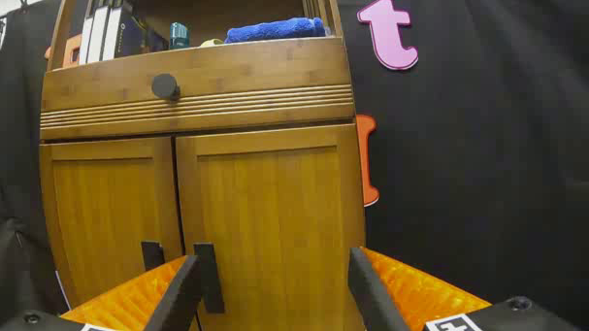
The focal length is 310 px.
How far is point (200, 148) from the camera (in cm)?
47.7
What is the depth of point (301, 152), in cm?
46.9
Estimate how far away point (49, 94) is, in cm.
49.5
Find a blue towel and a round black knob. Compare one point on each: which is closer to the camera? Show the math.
Blue towel: at (299, 26), depth: about 53.7 cm
Round black knob: at (166, 89), depth: about 45.5 cm
Compare the depths: 45.5 < 53.7
Answer: round black knob
